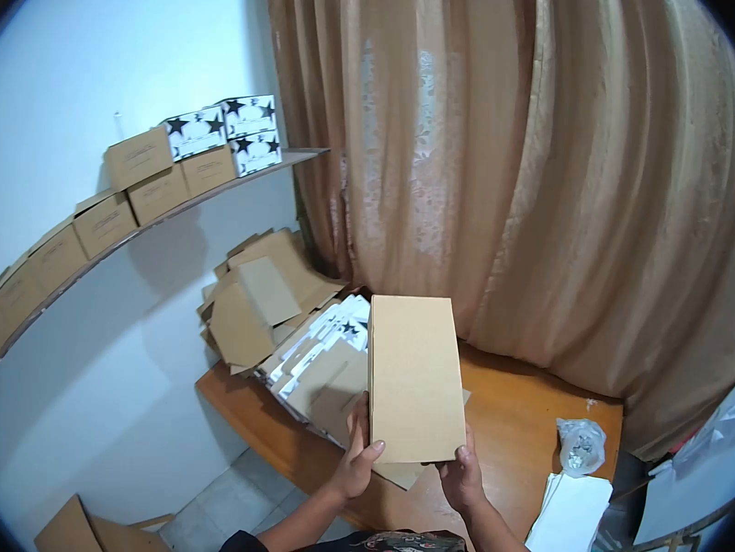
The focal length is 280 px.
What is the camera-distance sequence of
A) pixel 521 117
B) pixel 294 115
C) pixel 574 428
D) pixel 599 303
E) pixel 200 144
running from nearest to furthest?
1. pixel 521 117
2. pixel 200 144
3. pixel 599 303
4. pixel 574 428
5. pixel 294 115

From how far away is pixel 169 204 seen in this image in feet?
1.69

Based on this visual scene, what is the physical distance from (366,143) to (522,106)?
42.2cm

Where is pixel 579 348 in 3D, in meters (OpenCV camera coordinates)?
(0.659, 0.222, 0.676)

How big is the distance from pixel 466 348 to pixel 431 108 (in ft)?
2.62

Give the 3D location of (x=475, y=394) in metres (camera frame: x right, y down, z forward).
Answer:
(0.364, 0.396, 0.848)

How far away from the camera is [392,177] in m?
0.73

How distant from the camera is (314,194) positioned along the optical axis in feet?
3.45

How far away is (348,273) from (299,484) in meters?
0.89

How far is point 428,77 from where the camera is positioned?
508mm

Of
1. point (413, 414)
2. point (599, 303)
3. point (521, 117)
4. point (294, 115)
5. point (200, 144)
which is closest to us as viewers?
point (413, 414)

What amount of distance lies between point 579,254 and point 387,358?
511 millimetres

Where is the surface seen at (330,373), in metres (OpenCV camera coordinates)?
(-0.107, 0.280, 0.780)

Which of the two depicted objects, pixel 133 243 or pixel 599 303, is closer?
pixel 599 303

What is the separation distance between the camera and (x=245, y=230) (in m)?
1.00

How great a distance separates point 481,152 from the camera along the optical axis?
0.56 meters

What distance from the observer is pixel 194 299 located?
0.91 m

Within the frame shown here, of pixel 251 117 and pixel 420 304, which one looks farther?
pixel 251 117

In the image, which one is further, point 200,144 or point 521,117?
point 200,144

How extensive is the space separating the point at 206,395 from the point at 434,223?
104.4 centimetres

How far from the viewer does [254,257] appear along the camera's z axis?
103.2 centimetres

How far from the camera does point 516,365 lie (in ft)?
2.93

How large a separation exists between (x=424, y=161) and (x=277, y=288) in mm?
683
